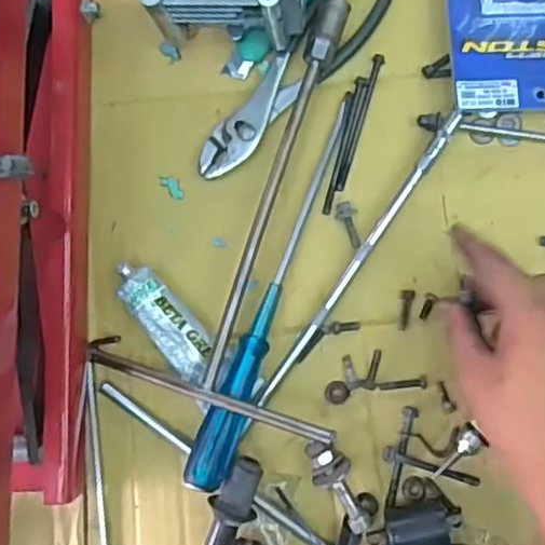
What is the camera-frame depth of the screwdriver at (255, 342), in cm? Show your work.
Edges: (350, 95), (190, 487)
Physical size across the view ≈ 29.3 cm
Size in pixels = sqrt((350 - 190)^2 + (487 - 95)^2) = 423 px
Focal length ≈ 680 px
Depth = focal length * physical size / size in pixels = 680 * 29.3 / 423 = 47.1 cm
